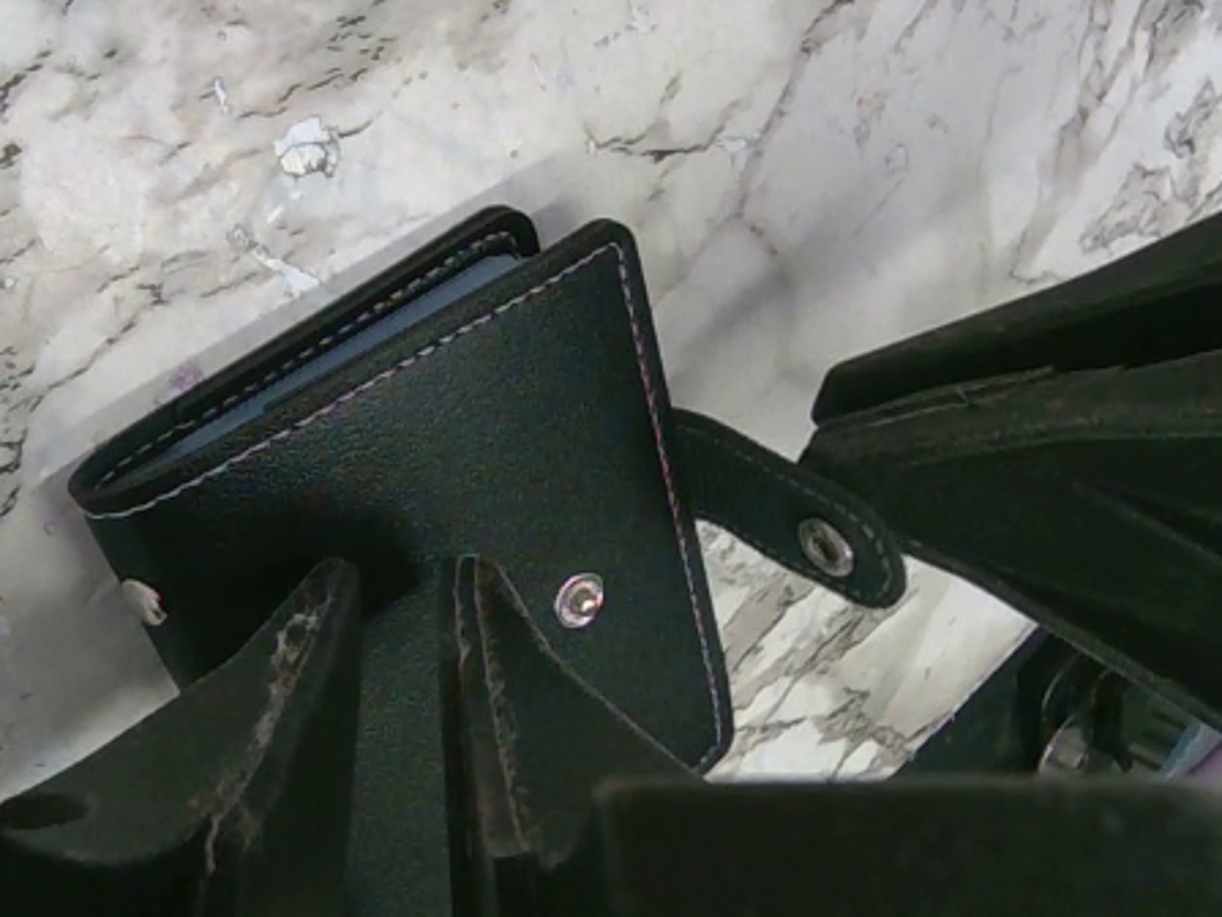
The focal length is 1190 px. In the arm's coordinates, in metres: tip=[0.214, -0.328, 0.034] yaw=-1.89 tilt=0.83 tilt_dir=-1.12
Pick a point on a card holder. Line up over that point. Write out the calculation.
Card holder: pixel (448, 427)
Where the gripper would land: (376, 566)
Gap right in the picture ≈ 0.011 m
Gap up in the picture ≈ 0.017 m
Picture right, in the arm's axes = (cos(yaw), sin(yaw)) = (cos(-1.89), sin(-1.89)) = (-0.314, -0.949)
Picture up, in the arm's axes = (-sin(yaw), cos(yaw)) = (0.949, -0.314)
Move = gap right × picture right + gap up × picture up = 0.011 × (-0.314, -0.949) + 0.017 × (0.949, -0.314) = (0.013, -0.016) m
New position = tip + move = (0.214, -0.328) + (0.013, -0.016) = (0.227, -0.344) m
Distance to move = √(0.013² + (-0.016)²) = 0.021 m
Lined up before the move (within 0.02 m)? 0.021 ≥ 0.02, so no
